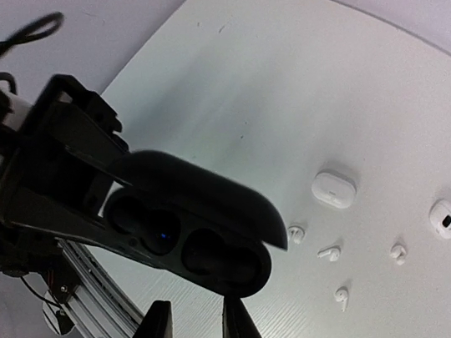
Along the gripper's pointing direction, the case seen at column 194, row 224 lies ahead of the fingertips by 12 millimeters.
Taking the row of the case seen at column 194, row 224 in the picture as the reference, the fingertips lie below it.
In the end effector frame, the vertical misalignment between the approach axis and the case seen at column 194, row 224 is 31 millimeters up.
